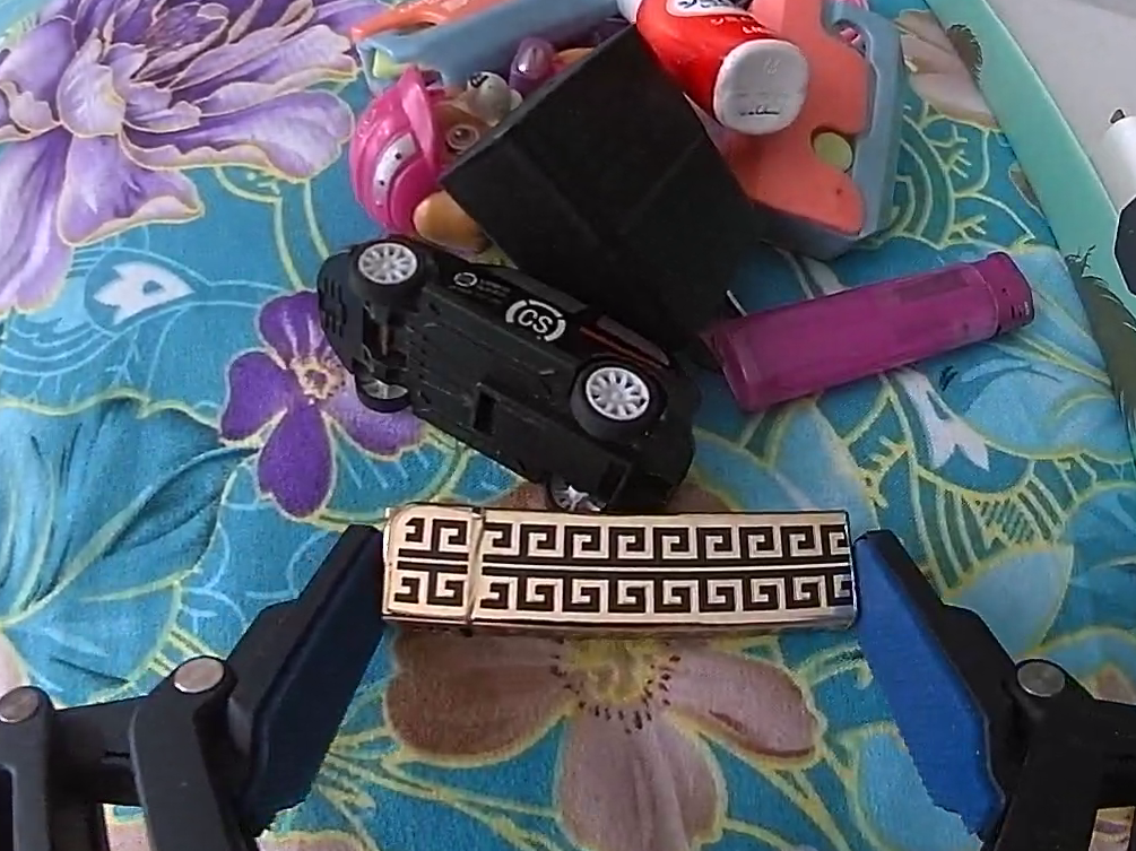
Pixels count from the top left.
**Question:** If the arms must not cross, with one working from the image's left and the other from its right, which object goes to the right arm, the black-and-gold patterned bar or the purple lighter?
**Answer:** the purple lighter

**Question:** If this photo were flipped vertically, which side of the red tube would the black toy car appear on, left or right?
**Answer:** left

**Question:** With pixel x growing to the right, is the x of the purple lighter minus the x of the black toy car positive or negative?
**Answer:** positive

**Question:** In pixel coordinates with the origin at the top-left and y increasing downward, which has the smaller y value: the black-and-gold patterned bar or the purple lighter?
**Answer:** the purple lighter

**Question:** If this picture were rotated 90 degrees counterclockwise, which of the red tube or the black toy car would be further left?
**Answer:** the red tube

